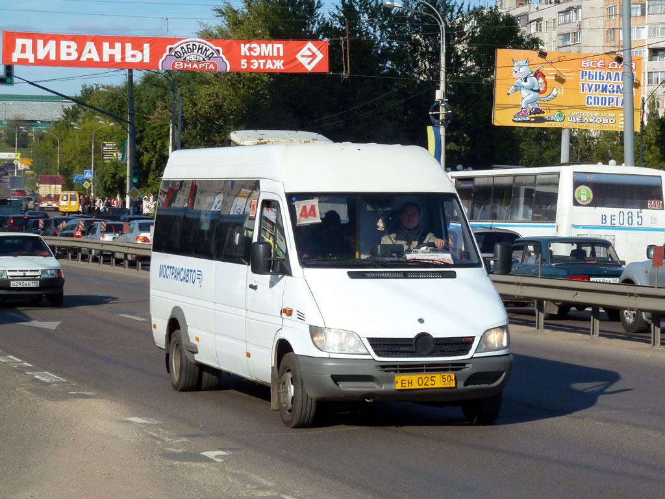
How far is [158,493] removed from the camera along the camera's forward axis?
6363 mm

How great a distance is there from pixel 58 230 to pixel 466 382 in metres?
43.8

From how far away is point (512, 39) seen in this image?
228 feet

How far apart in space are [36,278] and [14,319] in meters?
2.12

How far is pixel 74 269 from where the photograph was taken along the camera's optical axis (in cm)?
3600

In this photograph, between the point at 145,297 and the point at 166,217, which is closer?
the point at 166,217

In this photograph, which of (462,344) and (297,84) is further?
(297,84)

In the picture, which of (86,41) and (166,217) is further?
(86,41)

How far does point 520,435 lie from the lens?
8.25m

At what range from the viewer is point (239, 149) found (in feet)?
32.5

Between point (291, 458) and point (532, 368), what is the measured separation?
19.0ft

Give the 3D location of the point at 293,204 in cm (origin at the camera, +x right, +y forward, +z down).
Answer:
(-32, 870, -37)

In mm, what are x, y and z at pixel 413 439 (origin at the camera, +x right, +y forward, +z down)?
(613, 8000, 1441)

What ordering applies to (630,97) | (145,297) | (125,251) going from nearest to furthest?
(145,297) → (630,97) → (125,251)

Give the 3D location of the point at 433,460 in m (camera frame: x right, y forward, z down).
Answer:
(0.69, 7.25, 1.45)

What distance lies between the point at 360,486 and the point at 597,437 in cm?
256

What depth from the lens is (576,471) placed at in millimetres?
6988

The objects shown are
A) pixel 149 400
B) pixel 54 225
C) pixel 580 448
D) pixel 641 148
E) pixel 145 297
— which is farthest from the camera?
pixel 641 148

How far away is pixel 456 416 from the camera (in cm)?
912

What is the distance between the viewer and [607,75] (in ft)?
141

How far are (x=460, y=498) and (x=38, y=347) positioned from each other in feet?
31.6

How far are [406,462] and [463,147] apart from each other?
61595 mm

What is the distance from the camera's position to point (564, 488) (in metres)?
6.48
